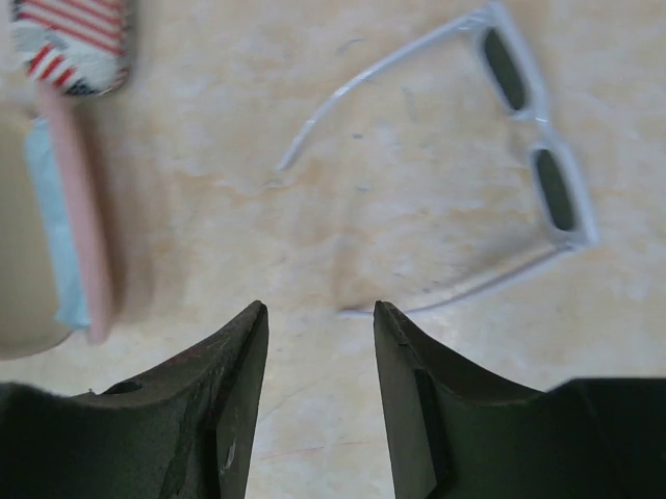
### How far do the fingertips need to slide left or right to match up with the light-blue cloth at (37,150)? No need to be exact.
Left 19cm

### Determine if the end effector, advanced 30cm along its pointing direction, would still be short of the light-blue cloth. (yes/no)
No

